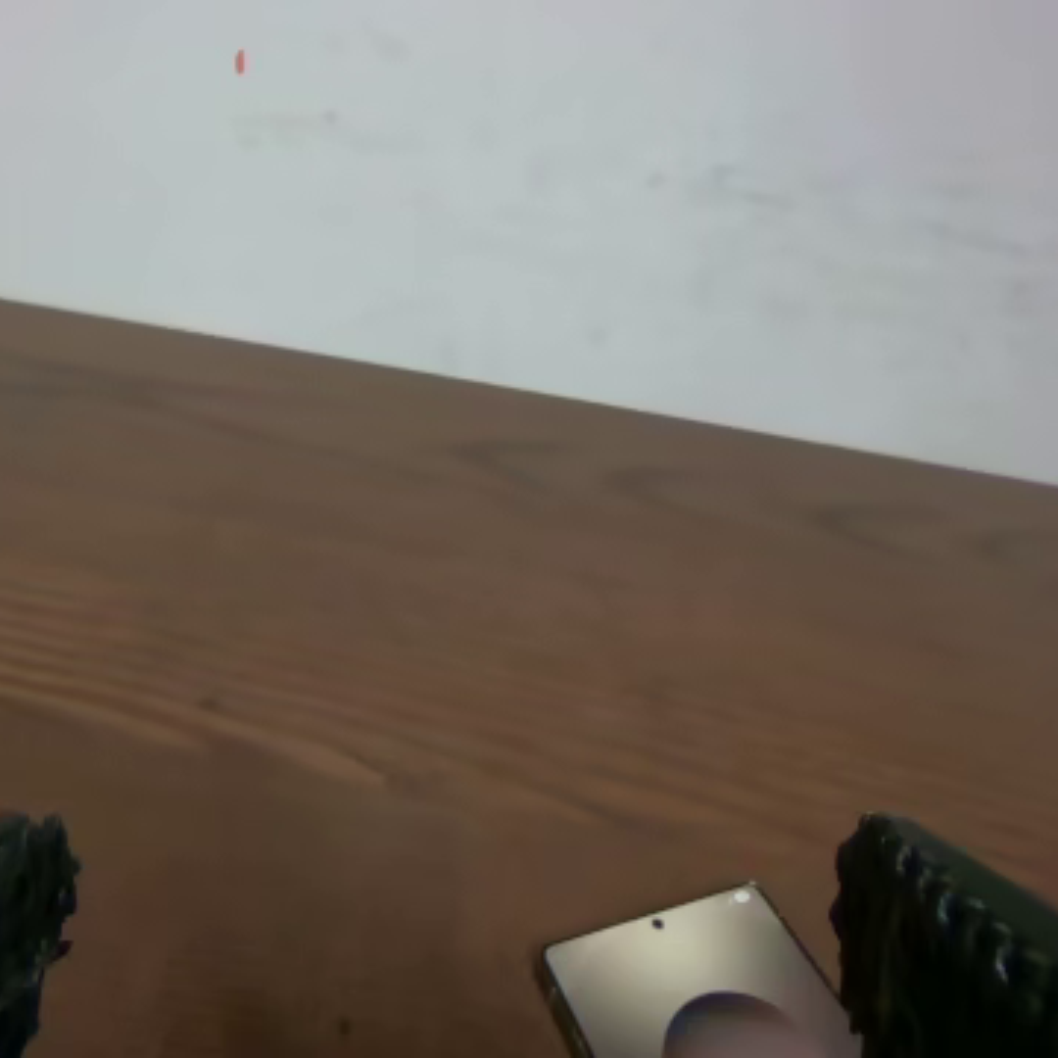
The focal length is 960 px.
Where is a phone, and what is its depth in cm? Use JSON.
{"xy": [689, 983], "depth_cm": 26.1}
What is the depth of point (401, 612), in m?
0.398
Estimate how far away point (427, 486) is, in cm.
49.0
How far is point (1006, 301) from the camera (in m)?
0.558
